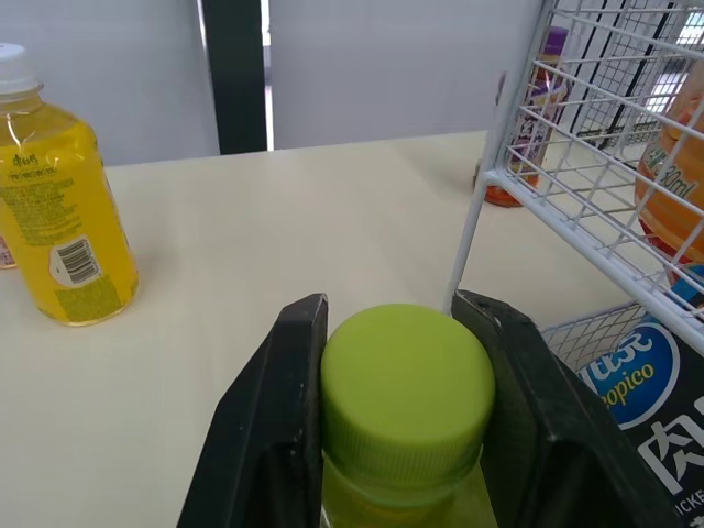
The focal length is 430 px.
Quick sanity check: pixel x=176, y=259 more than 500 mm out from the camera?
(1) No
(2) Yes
(1)
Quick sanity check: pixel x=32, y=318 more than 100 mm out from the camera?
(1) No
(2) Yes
(2)
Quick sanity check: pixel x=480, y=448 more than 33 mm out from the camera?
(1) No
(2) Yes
(2)
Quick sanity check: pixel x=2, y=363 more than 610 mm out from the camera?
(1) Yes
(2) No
(2)
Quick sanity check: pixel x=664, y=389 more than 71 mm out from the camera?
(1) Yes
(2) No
(1)
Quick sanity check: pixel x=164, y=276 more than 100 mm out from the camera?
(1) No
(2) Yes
(2)
